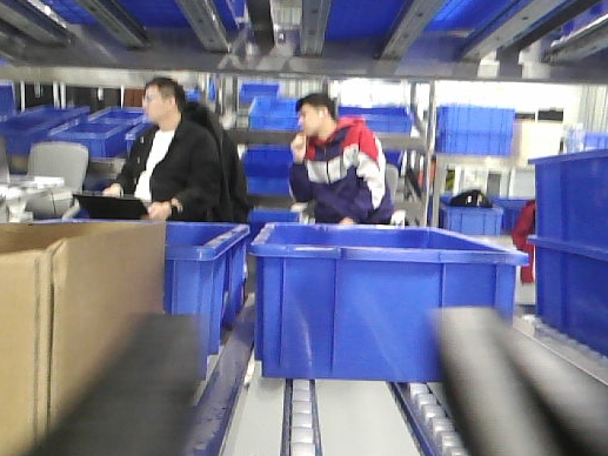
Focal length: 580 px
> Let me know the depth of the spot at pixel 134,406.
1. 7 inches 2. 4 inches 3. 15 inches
2
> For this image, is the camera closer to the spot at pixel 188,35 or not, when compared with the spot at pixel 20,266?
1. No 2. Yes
1
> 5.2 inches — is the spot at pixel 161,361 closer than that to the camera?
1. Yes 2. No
1
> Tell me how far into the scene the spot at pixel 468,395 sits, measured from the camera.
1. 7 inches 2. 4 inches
2
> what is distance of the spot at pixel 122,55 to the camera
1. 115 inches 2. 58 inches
2
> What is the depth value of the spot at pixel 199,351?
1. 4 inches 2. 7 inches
1
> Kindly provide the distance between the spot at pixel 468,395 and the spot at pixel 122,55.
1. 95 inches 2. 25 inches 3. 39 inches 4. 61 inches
4
